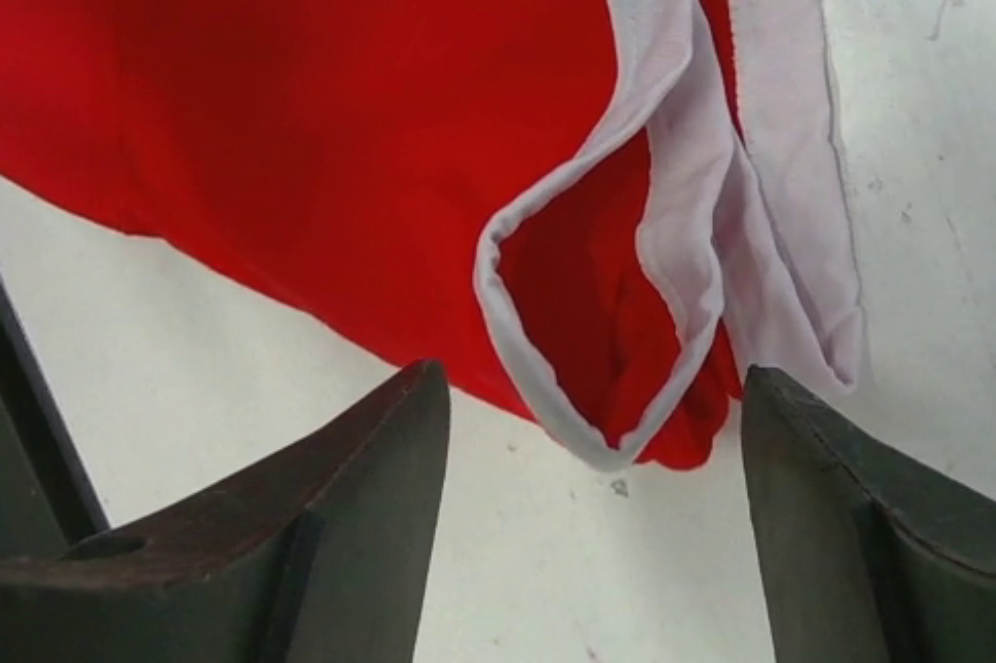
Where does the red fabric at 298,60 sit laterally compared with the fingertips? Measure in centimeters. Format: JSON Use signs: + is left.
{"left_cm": 7.2}
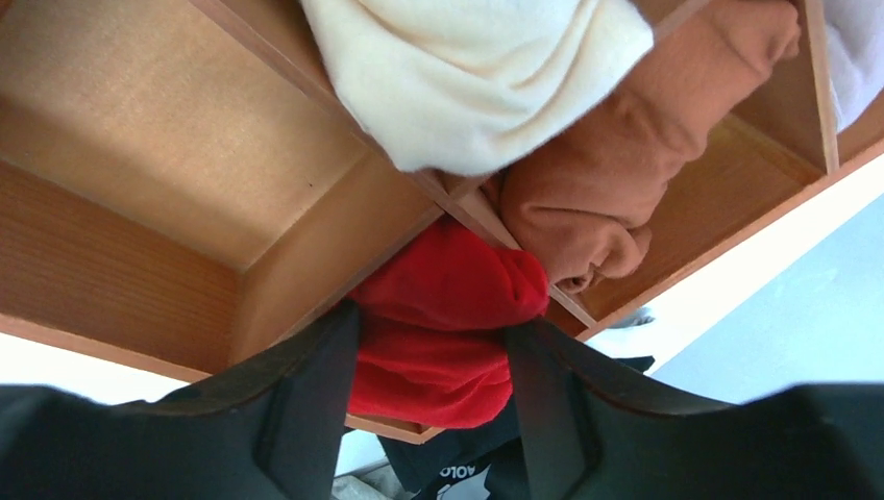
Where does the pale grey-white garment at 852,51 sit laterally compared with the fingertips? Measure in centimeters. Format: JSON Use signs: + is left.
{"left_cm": -10.3}
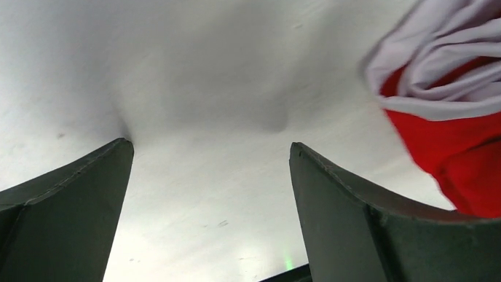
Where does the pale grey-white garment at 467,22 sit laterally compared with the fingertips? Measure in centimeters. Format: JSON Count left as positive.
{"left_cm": -10.0}
